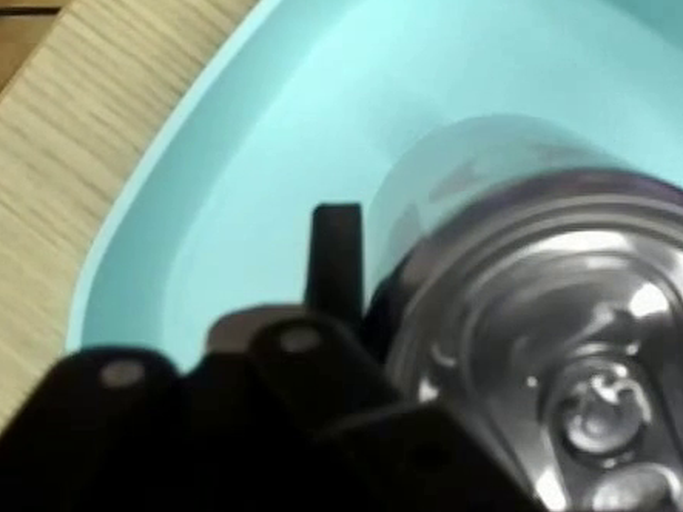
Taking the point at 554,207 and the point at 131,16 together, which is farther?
the point at 131,16

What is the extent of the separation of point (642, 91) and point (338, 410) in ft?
0.615

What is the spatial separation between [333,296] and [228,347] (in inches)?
0.61

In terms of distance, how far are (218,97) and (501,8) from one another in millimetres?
72

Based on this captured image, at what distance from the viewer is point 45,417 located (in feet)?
0.367

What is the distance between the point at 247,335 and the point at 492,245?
34 millimetres

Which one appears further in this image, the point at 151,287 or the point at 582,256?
the point at 151,287

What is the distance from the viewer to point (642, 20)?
0.868 ft

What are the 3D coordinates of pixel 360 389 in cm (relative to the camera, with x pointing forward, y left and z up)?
(11.5, -0.2, -1.3)

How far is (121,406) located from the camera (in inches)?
4.43

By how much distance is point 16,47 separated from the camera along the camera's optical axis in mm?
1009

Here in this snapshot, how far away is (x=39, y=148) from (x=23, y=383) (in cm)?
6.3

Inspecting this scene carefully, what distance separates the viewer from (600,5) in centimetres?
26.5

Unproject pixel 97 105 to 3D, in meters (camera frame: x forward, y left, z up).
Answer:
(0.288, 0.062, 0.039)

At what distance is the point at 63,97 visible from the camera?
0.288m

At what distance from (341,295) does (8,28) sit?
3.090 ft

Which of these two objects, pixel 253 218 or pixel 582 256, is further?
pixel 253 218

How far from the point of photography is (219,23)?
281 mm

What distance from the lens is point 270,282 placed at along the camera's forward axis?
29.2 cm

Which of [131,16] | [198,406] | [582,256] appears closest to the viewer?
[198,406]

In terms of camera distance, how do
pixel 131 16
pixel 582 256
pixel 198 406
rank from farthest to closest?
pixel 131 16
pixel 582 256
pixel 198 406

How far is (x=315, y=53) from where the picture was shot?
272 millimetres

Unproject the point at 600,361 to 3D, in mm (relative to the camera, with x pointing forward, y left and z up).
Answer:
(141, -32, -13)
